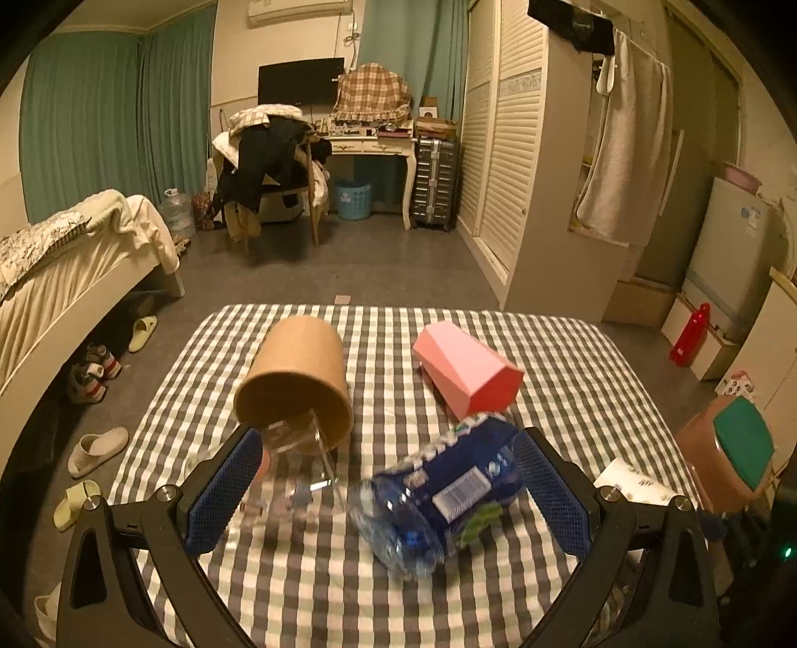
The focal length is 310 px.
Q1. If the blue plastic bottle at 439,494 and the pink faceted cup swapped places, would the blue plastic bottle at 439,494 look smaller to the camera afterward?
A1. yes

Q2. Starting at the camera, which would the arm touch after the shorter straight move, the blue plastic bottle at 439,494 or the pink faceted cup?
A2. the blue plastic bottle

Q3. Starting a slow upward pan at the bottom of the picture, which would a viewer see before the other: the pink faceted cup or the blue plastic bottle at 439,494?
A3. the blue plastic bottle

